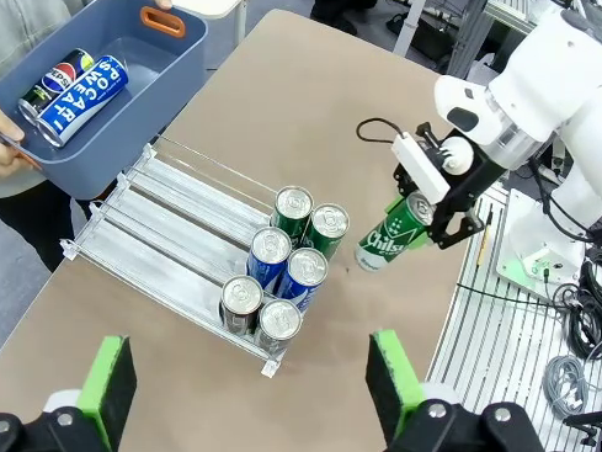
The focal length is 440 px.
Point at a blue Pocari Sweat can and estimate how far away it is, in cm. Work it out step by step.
Position in the image: (305, 271)
Opposite edges: (286, 266), (319, 286)
Span in the image = sqrt((319 - 286)^2 + (286 - 266)^2) = 39 px
Actual span: about 4.8 cm
Depth = focal length * actual span / span in the image = 440 * 4.8 / 39 = 54.2 cm
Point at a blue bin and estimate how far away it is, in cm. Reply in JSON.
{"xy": [158, 43], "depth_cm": 61.3}
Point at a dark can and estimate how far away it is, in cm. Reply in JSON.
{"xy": [73, 65], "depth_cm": 54.7}
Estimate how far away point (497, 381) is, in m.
0.744
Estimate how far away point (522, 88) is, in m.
0.363
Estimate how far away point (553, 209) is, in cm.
76.1
